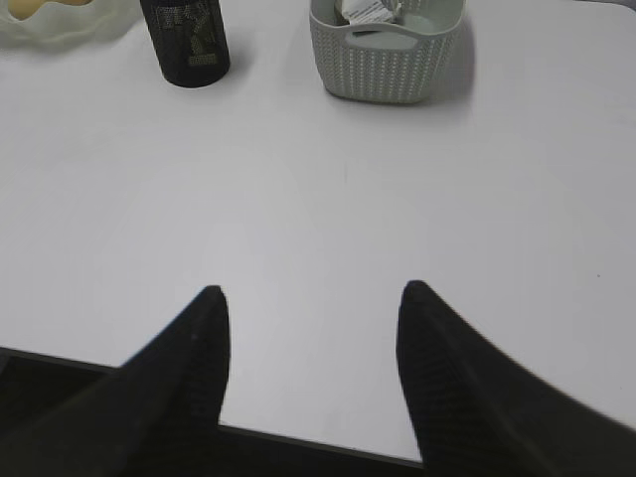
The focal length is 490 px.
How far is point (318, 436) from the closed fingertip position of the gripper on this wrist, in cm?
22.9

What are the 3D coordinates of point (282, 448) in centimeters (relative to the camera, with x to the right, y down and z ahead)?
(-2.5, 15.3, 33.0)

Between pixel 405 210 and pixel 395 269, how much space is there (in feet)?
0.207

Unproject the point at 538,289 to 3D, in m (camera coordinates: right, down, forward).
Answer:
(0.168, 0.054, 0.379)

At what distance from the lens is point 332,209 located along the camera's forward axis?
432 millimetres

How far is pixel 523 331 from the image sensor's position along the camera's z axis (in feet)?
1.177

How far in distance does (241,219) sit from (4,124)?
29.1 cm

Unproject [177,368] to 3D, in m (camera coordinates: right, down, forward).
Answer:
(-0.024, 0.025, 0.083)

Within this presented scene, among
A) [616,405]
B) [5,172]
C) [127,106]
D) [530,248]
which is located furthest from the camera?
[127,106]

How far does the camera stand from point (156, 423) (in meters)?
0.070

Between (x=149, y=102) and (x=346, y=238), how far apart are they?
27.5 cm

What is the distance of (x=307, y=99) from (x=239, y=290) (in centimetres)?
23.6

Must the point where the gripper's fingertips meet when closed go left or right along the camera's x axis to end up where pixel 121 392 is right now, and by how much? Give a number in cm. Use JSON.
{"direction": "left", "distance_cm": 2.9}

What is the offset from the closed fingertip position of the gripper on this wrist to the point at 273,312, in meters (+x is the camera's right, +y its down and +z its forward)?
(-0.034, 0.045, 0.252)

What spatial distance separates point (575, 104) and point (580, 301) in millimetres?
233

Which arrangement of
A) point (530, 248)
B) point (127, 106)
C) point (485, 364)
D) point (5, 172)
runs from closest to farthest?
1. point (485, 364)
2. point (530, 248)
3. point (5, 172)
4. point (127, 106)

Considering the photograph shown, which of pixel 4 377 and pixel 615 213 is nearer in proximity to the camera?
pixel 4 377

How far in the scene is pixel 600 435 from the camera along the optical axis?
0.062m

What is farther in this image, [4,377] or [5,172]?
[5,172]

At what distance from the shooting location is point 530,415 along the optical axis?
0.068m

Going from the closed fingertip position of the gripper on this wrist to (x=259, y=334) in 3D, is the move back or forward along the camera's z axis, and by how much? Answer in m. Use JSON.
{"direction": "forward", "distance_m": 0.242}

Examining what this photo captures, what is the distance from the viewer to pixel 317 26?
46.4 centimetres

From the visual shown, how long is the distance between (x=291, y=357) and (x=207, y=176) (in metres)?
0.197

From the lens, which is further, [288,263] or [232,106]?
[232,106]

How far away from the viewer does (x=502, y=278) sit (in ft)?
1.264

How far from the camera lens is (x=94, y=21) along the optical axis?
0.605 meters

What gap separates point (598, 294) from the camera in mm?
375
